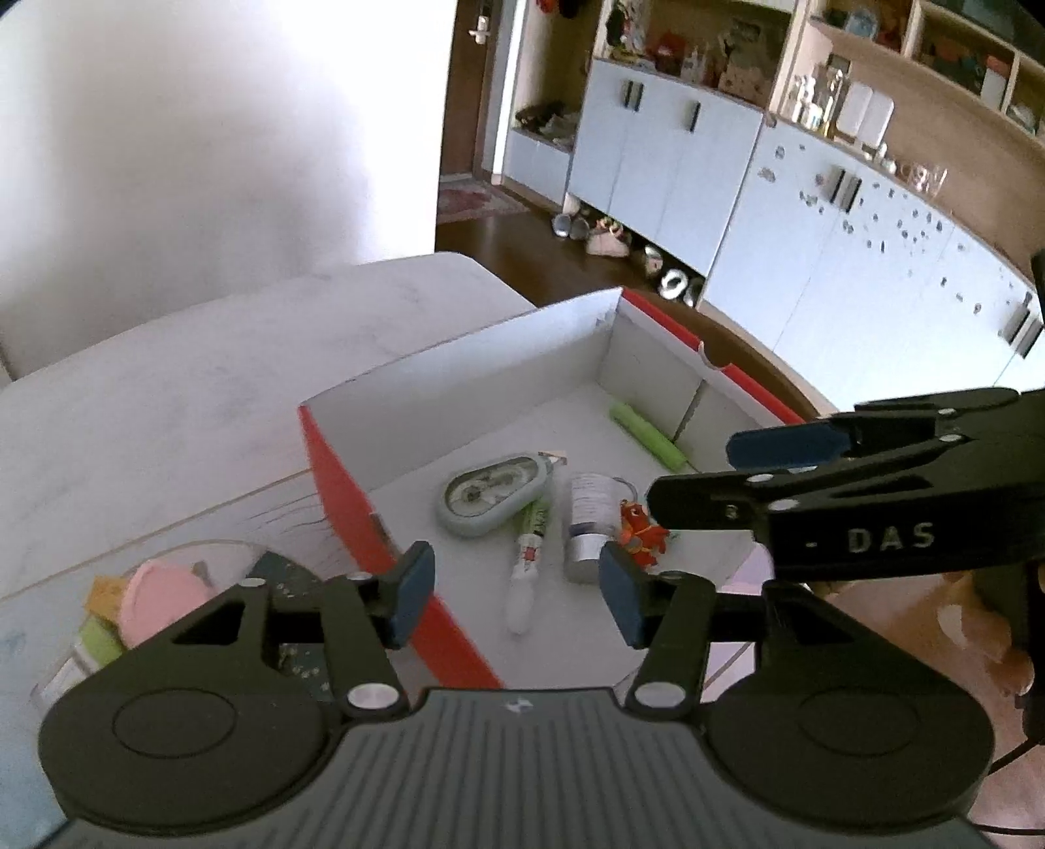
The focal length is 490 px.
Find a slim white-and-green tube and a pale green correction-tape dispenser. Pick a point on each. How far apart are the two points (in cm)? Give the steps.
Slim white-and-green tube: pixel (528, 561), depth: about 31.2 cm
Pale green correction-tape dispenser: pixel (491, 494), depth: about 33.4 cm
Offset in the image plane: about 4.9 cm
Depth offset = 33.4 - 31.2 = 2.2 cm
Distance = sqrt(offset in the image plane^2 + depth offset^2) = sqrt(4.9^2 + 2.2^2) = 5.4 cm
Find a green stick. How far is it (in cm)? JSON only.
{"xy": [648, 434], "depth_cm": 40.6}
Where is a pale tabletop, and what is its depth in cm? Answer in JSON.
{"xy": [195, 365], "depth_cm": 40.2}
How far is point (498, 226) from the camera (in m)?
2.306
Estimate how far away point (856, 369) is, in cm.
144.9
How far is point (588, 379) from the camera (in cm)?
44.6
